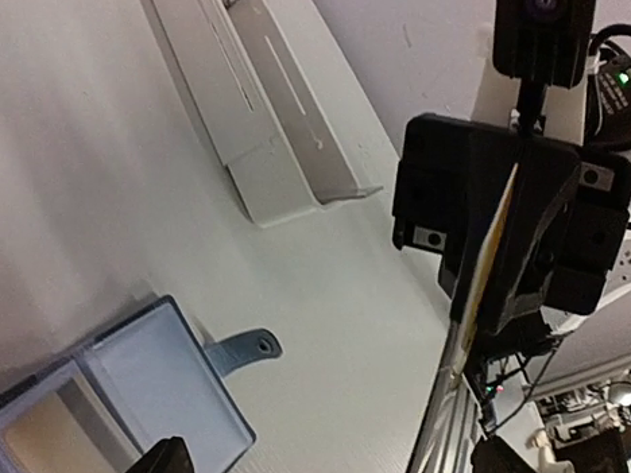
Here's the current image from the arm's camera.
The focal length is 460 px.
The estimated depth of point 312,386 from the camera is 34.5cm.
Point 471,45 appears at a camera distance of 71.1cm.
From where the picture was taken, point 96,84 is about 27.5cm away.
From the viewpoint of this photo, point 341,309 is 42.8cm away.
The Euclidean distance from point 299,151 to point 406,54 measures 45.6cm.
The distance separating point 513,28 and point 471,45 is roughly 65.5cm.
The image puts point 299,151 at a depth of 41.5cm.
